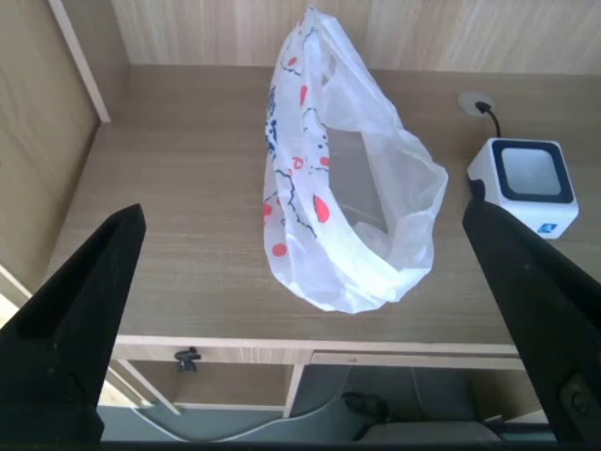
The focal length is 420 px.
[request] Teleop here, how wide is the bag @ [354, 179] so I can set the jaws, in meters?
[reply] 0.198 m
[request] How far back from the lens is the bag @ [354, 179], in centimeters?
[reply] 56.4 cm
